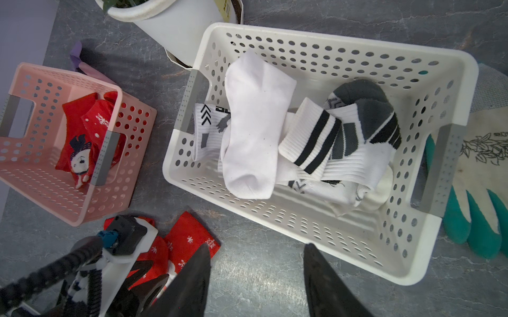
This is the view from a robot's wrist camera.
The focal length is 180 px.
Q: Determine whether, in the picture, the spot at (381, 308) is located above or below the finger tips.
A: below
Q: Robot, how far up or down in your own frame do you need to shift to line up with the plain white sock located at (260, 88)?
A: up 5.7 centimetres
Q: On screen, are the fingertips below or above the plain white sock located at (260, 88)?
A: below
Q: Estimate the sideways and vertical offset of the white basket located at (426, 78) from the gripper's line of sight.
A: right 18.9 centimetres, up 7.0 centimetres
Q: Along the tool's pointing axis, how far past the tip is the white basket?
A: 15.2 centimetres
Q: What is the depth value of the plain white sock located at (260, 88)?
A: 22.4 centimetres
